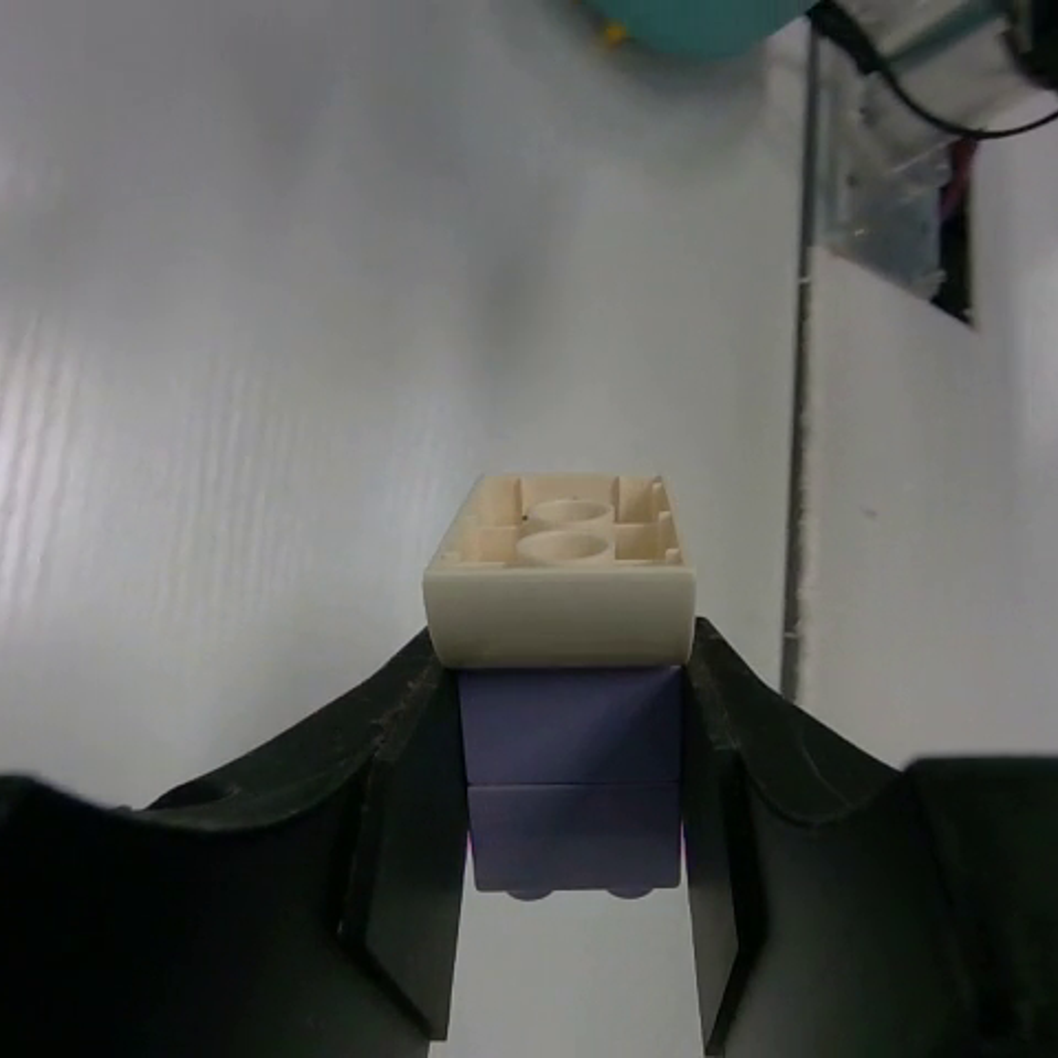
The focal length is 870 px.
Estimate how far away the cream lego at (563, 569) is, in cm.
10.2
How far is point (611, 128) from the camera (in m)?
0.346
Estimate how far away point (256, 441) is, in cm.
25.0
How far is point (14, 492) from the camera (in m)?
0.215
